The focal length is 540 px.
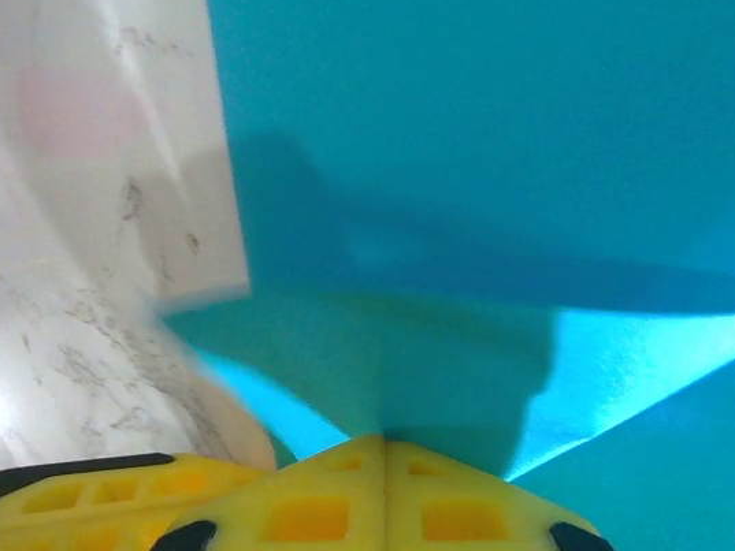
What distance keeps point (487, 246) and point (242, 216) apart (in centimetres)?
5.4

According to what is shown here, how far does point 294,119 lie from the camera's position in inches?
3.63

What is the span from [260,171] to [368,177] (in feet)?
0.086

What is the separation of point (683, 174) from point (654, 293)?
14 mm

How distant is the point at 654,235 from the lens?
0.200 ft

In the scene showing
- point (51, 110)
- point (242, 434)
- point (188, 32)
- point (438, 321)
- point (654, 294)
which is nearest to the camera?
point (654, 294)

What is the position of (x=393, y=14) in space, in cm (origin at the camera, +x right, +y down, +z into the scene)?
(0.4, -3.7, 7.5)

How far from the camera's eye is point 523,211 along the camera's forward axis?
0.070m

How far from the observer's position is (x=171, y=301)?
0.135 meters

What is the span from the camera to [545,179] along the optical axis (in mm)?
67

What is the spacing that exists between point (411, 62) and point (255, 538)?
65 millimetres

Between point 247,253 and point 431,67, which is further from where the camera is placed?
point 247,253

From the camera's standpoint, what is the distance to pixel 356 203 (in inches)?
3.48

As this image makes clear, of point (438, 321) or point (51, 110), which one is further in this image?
point (51, 110)

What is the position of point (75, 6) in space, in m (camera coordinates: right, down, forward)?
(-0.070, -0.065, 0.128)

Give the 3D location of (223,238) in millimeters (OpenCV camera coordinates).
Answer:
(-30, -8, 114)

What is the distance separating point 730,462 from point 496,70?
5.5 cm

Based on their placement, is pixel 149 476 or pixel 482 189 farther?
pixel 149 476

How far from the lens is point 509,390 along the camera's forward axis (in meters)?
0.079

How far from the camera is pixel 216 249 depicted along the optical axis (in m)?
0.117

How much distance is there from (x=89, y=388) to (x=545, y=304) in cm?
16.6

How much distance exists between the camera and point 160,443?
6.27 inches

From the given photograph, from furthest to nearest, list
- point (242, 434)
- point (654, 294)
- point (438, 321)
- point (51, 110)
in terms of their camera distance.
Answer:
point (51, 110) → point (242, 434) → point (438, 321) → point (654, 294)
